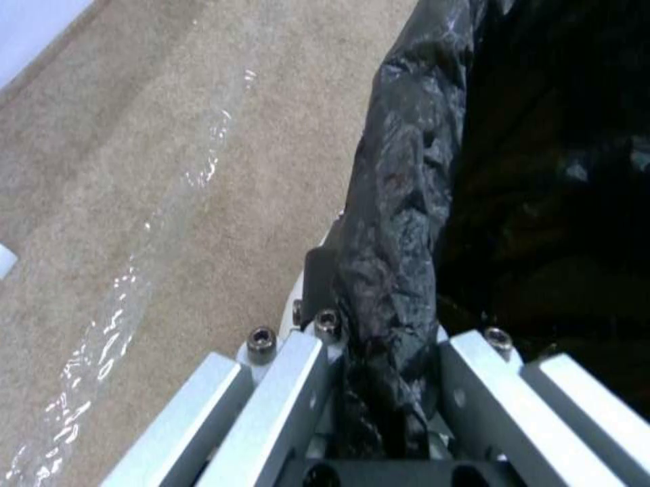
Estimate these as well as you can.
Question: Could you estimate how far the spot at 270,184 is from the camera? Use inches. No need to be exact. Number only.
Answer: 19

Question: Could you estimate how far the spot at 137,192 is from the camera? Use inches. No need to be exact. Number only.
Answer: 17

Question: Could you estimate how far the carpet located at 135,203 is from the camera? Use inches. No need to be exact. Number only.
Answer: 17

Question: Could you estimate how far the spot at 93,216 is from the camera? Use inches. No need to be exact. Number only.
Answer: 16

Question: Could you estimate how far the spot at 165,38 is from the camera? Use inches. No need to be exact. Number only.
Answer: 21

